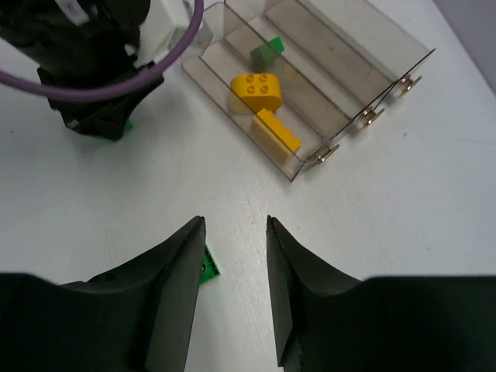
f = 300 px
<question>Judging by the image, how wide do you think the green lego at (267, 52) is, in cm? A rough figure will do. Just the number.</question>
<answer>2</answer>
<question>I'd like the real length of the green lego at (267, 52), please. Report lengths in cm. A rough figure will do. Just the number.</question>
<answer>4</answer>
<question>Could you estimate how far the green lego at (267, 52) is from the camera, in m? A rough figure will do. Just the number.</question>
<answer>0.37</answer>
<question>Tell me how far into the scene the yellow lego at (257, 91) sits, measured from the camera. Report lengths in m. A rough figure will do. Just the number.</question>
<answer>0.36</answer>
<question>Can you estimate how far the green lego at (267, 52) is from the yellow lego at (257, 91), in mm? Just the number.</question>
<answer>54</answer>
